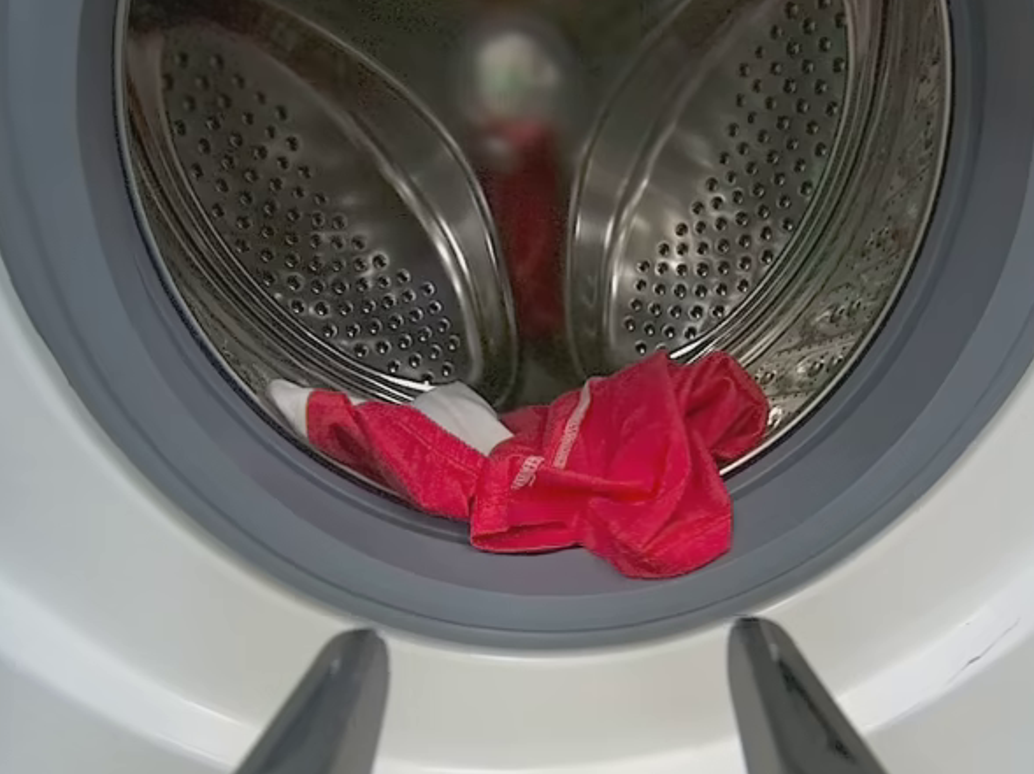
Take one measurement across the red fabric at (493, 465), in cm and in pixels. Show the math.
Real span ≈ 14.9 cm
Endpoints: (350, 465), (717, 465)
Span in the image = 717 − 350 = 367 px
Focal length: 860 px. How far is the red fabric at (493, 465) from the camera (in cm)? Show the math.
Distance = focal length × real span / span in the image = 860 × 14.9 / 367 = 34.9 cm
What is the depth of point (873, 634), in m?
0.35
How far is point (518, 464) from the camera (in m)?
0.36
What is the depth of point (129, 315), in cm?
24.5
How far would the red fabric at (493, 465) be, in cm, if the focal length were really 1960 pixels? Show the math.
Distance = focal length × real span / span in the image = 1960 × 14.9 / 367 = 79.6 cm
